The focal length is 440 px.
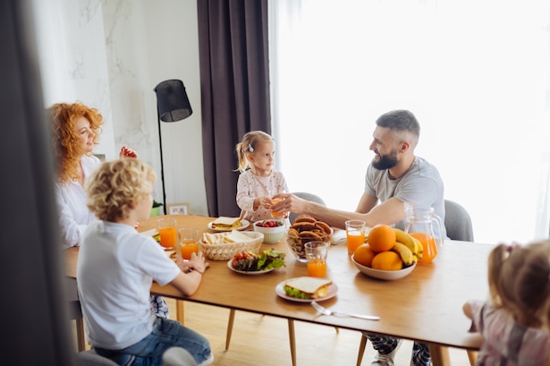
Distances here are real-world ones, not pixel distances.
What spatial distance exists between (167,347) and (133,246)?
0.39m

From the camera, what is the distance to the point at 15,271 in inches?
9.1

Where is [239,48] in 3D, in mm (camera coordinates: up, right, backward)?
(1150, -307, -3740)

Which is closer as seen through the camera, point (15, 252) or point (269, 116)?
point (15, 252)

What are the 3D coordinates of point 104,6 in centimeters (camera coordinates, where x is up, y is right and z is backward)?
(156, -152, -388)

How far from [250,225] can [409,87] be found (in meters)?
1.81

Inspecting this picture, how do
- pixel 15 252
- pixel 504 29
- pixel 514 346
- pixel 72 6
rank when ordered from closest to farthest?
pixel 15 252 < pixel 514 346 < pixel 504 29 < pixel 72 6

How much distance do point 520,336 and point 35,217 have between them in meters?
1.07

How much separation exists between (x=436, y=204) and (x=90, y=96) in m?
3.04

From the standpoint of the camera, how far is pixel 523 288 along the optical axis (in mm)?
962

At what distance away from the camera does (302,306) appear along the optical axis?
137 centimetres

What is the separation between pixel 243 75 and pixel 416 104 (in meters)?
1.48

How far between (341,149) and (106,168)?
2.42m

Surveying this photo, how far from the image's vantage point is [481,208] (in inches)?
125

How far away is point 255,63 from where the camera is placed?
3.71 metres

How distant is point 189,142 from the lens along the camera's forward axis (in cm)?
438

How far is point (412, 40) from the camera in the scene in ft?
10.6

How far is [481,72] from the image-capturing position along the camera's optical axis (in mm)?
3057

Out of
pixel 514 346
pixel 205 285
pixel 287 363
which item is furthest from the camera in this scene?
pixel 287 363

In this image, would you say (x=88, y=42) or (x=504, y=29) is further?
(x=88, y=42)

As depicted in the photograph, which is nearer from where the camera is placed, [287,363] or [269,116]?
[287,363]

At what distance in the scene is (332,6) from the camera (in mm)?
3486

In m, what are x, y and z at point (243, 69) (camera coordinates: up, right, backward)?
(0.99, -0.27, -3.80)
